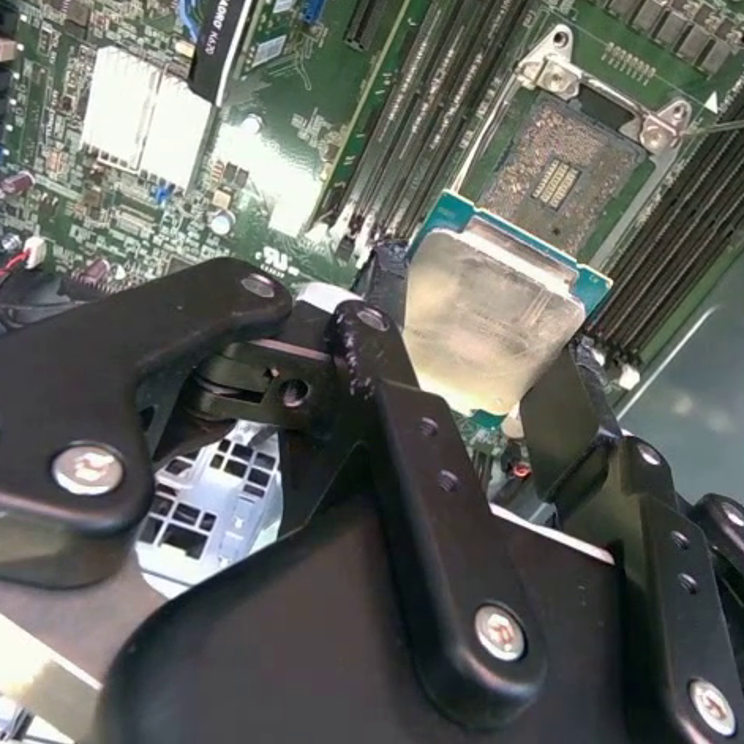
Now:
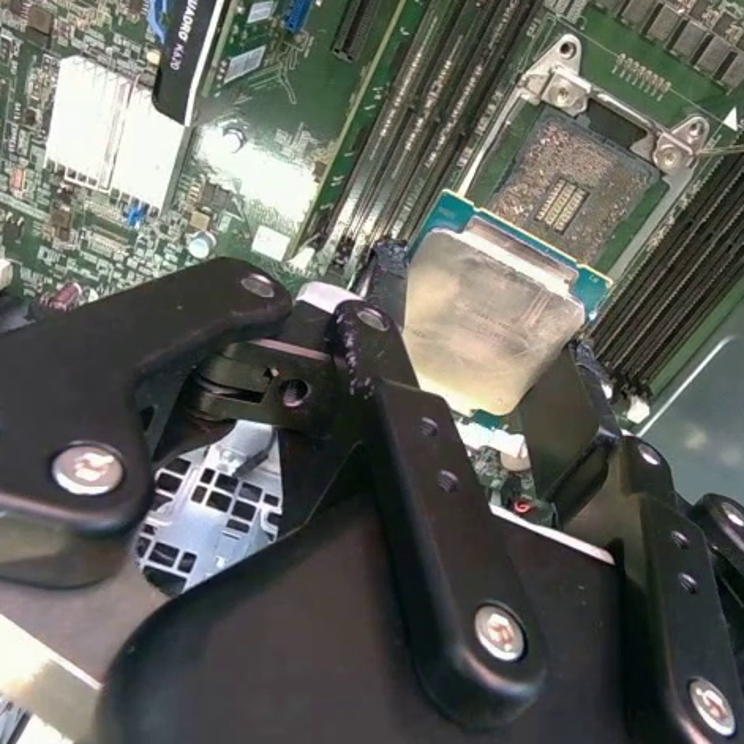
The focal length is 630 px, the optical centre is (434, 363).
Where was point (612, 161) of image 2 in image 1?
[602, 142]
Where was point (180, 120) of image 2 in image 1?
[213, 101]
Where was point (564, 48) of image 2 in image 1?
[557, 37]
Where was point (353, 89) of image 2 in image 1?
[363, 75]
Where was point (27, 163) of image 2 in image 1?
[63, 146]
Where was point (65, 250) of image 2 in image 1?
[95, 228]
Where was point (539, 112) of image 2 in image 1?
[534, 97]
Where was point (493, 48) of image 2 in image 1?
[492, 37]
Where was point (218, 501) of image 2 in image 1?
[235, 468]
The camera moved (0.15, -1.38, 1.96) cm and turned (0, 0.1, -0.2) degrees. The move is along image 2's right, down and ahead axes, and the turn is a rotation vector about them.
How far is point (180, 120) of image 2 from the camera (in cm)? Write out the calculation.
Same point in image 1: (213, 101)
Lens distortion: small
With the camera's turn undone = (213, 101) rotated by (0, -0.1, 0.2) degrees = (213, 100)
Disparity in x = 213 − 180 = 33 px
Pixels from centre = 213 − 434 = -221 px
Depth = (focal length × move right − pixels from centre × move ahead) / disparity = (630 × 0.15 − (-221) × 1.96) / 33 = (94.5 − (-433.16)) / 33 = 527.66 / 33 = 16.0 cm
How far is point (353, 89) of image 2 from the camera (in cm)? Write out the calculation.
Same point in image 1: (363, 75)
Lens distortion: small
With the camera's turn undone = (363, 75) rotated by (0, -0.1, 0.2) degrees = (363, 75)
Disparity in y = 75 − 89 = -14 px
Pixels from centre = 75 − 363 = -288 px
Depth = (focal length × move down − pixels from centre × move ahead) / disparity = (630 × (-1.38) − (-288) × 1.96) / (-14) = (-869.4 − (-564.48)) / (-14) = -304.92 / (-14) = 21.8 cm
